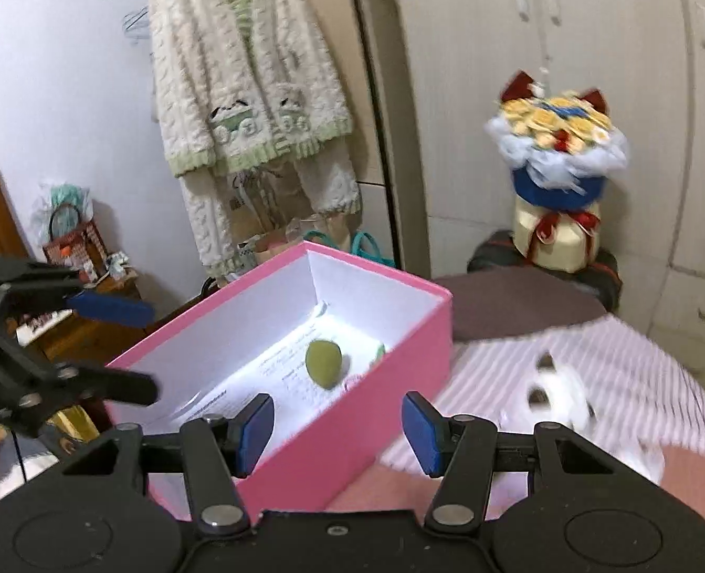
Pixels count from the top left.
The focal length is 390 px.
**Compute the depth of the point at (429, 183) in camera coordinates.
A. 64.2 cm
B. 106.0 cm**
B

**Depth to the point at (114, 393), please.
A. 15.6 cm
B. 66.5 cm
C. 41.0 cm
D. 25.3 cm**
A

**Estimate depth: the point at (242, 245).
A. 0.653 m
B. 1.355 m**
B

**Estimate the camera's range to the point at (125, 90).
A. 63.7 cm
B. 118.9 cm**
B

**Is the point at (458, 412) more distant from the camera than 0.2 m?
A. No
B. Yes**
B

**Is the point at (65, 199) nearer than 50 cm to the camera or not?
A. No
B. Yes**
A

